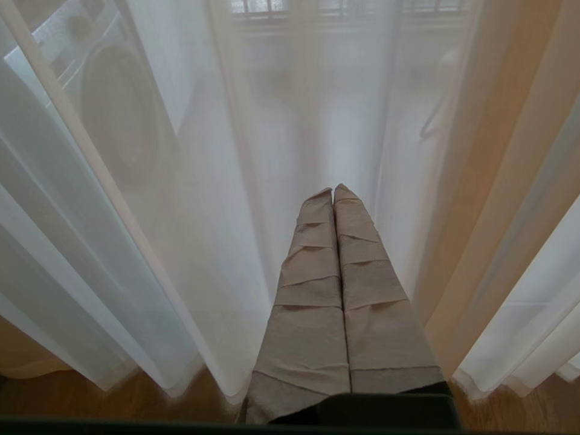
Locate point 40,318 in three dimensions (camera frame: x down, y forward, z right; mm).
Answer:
(237, 927, -587)

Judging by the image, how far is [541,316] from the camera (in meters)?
0.76

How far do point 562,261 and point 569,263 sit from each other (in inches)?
0.41

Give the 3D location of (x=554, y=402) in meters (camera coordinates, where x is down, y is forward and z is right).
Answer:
(0.507, 1.032, 0.724)

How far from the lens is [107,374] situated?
114.6 centimetres

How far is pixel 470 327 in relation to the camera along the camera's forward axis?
753mm

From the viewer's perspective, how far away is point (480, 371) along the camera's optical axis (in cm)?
98.3

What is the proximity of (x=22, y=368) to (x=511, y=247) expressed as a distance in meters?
1.35

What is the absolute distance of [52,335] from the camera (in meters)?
0.97

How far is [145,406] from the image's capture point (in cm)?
115.7

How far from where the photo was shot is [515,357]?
2.880 feet

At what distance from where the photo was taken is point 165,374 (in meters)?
1.13

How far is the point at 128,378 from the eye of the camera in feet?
3.92

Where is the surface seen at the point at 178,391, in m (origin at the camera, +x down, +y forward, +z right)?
(0.520, 1.165, -0.331)
